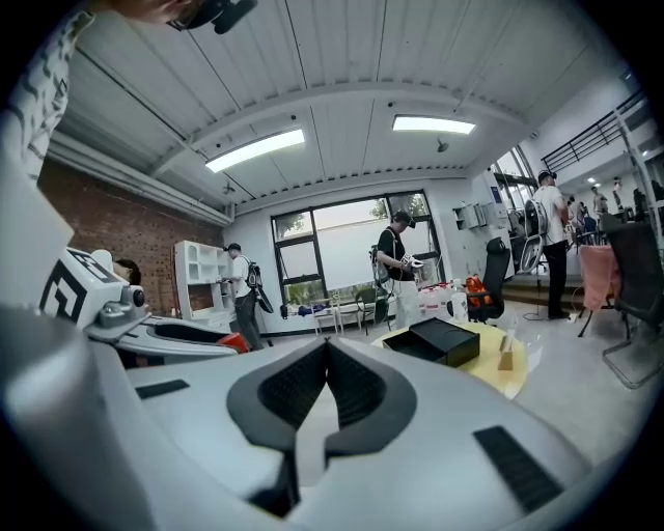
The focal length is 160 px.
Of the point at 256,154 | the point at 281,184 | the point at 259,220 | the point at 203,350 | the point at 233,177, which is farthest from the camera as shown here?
the point at 259,220

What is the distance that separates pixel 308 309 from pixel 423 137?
3672 mm

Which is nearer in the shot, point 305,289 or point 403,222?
point 403,222

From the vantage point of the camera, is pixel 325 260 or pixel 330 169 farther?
pixel 325 260

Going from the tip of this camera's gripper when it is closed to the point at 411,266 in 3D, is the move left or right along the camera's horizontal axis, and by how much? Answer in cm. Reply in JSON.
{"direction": "right", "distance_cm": 71.0}

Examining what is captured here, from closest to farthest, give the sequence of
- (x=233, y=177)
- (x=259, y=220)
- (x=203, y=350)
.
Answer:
1. (x=203, y=350)
2. (x=233, y=177)
3. (x=259, y=220)

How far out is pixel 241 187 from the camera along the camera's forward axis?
2.56 m

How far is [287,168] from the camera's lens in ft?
7.86

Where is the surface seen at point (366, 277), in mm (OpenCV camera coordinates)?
(720, 295, 3181)

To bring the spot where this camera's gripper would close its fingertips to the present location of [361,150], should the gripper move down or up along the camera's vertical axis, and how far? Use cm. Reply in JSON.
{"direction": "up", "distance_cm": 189.3}

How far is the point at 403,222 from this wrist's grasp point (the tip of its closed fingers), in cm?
166.1

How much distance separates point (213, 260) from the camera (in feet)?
8.19

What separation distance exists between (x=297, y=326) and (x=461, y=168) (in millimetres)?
5223

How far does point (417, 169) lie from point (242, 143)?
3.34m

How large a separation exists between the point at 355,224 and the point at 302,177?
4.692 ft

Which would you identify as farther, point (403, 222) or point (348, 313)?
point (348, 313)

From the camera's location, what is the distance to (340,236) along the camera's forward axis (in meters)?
3.28

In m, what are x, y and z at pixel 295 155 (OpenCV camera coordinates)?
(-0.565, -1.669, 2.110)

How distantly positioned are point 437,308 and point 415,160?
283.1 centimetres

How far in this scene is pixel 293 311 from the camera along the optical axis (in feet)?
10.22

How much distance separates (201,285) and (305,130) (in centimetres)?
297.8

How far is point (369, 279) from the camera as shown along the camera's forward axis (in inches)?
124.95

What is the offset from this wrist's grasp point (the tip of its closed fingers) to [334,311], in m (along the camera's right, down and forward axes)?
(0.056, 0.809, 2.607)

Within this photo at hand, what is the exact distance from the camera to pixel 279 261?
11.061ft

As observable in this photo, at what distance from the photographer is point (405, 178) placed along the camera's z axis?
290.2 cm

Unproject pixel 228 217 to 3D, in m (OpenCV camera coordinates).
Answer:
(-2.164, -0.965, 2.885)

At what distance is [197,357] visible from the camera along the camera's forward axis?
88 millimetres
